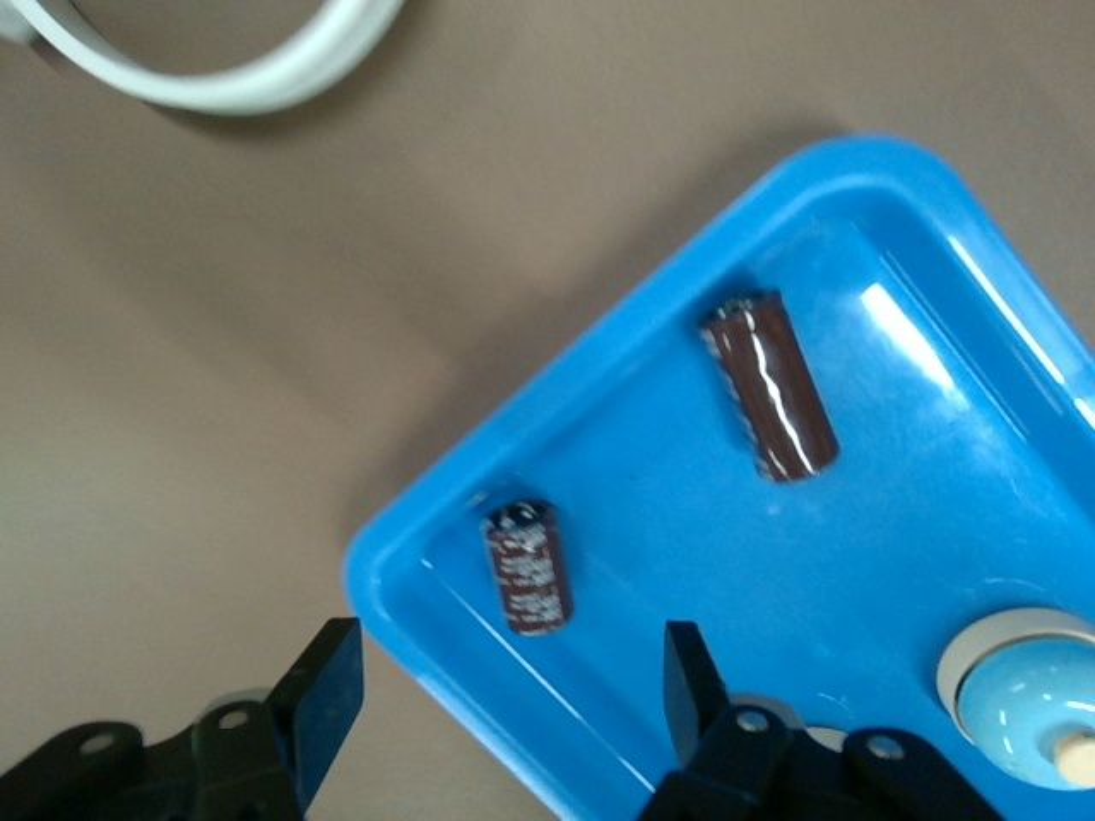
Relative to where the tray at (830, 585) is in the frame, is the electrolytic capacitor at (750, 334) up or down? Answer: up
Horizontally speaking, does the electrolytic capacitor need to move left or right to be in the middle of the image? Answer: left
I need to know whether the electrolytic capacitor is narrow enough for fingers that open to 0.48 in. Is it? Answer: no
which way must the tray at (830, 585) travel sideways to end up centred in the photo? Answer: left
